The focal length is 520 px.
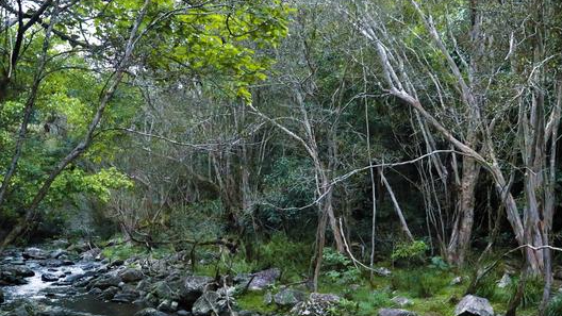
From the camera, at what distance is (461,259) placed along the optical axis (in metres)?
14.3

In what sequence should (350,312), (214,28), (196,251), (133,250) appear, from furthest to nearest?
(133,250), (196,251), (350,312), (214,28)

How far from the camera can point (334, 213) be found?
1843 centimetres

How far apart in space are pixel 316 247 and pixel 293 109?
15.3 ft

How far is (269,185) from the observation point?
18425 mm

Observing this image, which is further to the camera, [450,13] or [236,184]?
[236,184]

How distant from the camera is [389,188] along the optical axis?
16.2 metres

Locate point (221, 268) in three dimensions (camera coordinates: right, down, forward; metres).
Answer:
(-1.73, 3.23, 15.14)

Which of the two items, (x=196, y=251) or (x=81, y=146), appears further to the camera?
(x=196, y=251)

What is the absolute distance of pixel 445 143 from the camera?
1757 centimetres

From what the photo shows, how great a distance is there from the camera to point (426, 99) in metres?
16.5

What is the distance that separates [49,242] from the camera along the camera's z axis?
30.0 metres

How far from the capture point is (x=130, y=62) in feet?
16.6

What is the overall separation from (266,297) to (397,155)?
24.5ft

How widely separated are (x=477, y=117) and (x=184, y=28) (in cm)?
733

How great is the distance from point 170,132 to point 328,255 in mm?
7531

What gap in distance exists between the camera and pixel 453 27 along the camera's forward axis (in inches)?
593

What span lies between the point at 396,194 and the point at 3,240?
58.3ft

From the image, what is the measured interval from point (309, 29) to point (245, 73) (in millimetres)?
8536

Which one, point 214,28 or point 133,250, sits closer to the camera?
point 214,28

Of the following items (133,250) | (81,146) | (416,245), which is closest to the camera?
(81,146)

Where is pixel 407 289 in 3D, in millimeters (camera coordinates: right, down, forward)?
(3106, 3258, 12971)

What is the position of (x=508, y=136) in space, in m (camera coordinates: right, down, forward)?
(5.52, -0.52, 12.95)
